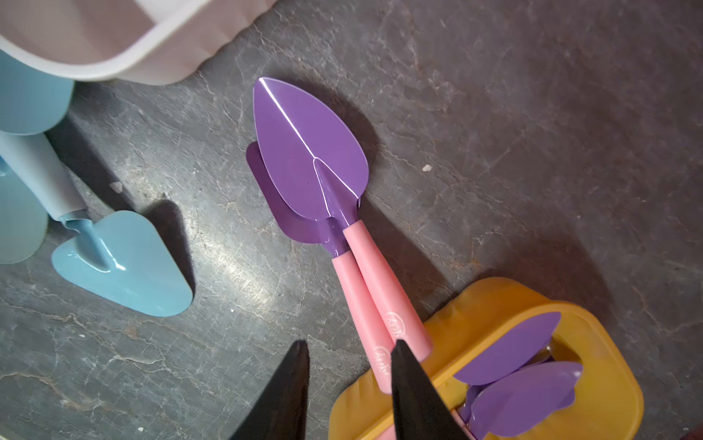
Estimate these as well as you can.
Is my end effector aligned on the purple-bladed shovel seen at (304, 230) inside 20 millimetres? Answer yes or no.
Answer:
No
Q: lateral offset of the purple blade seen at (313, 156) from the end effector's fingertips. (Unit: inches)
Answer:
1.1 inches left, roughly.
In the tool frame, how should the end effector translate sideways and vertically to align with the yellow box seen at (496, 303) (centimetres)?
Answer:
The gripper should go 11.1 centimetres right and 4.9 centimetres down.
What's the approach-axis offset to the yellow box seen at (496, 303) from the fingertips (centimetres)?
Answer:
Around 7.6 centimetres to go.
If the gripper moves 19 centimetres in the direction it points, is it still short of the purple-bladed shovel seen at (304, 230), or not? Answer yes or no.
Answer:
No
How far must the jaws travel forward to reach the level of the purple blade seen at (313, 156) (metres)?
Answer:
Around 0.123 metres to go.
